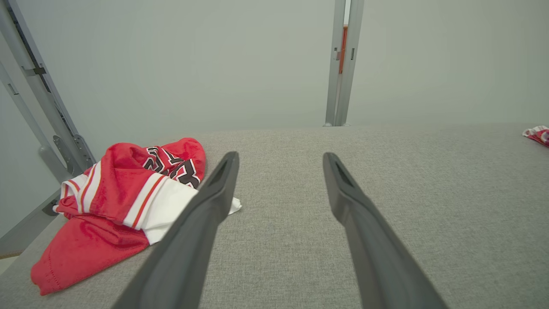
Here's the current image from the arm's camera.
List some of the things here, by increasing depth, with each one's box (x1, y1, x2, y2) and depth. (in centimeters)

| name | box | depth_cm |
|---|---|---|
| red and white cloth | [31, 138, 205, 295] | 22.4 |
| red and white jersey | [54, 138, 205, 230] | 24.2 |
| metal frame post | [323, 0, 345, 127] | 61.6 |
| metal frame post | [335, 0, 364, 126] | 71.7 |

